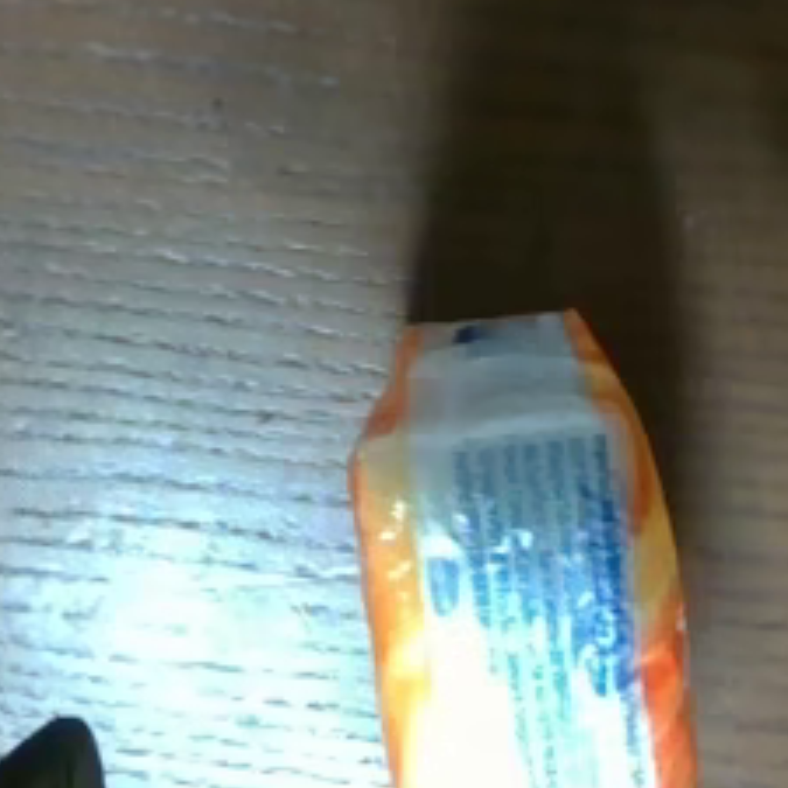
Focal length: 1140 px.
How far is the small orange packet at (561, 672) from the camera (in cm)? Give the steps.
Physical span ≈ 2.9 cm
Endpoints: (381, 695), (683, 657)
Span in pixels = sqrt((683 - 381)^2 + (695 - 657)^2) = 304 px
Depth = focal length * physical span / span in pixels = 1140 * 2.9 / 304 = 10.9 cm
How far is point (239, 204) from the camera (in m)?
0.150
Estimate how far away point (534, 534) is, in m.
0.102
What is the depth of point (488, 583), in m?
0.102
